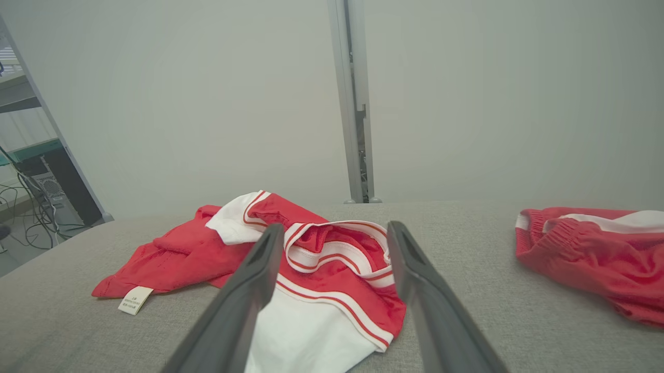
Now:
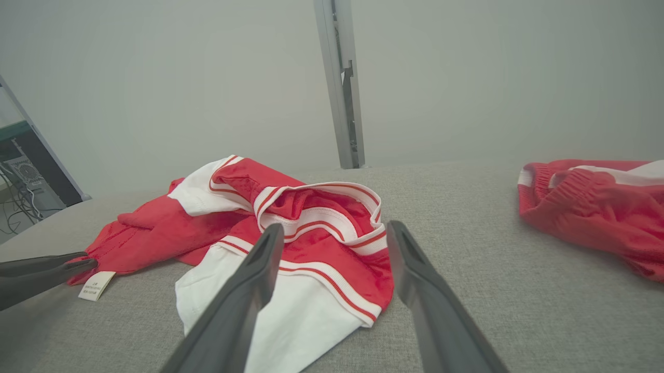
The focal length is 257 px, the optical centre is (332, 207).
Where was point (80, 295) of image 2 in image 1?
[119, 307]
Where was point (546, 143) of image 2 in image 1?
[547, 183]
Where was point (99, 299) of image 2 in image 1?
[137, 314]
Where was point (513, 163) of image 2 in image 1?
[515, 206]
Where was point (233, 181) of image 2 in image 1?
[266, 216]
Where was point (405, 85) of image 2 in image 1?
[414, 127]
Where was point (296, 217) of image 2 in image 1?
[319, 251]
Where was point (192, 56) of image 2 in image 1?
[221, 95]
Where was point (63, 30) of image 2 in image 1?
[106, 65]
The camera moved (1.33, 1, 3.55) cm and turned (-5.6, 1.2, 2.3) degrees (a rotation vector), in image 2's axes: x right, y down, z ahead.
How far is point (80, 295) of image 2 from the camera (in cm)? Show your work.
Match in image 1: (119, 307)
Lens distortion: too large to triangulate
Depth ≈ 23.9 cm
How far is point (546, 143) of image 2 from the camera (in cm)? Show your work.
Match in image 1: (547, 183)
Lens distortion: small
With the camera's turn undone = (547, 183) rotated by (5.6, -1.2, -2.3) degrees = (540, 149)
Shift in x = 540 - 546 = -6 px, too small to triangulate
Depth ≈ 59.8 cm
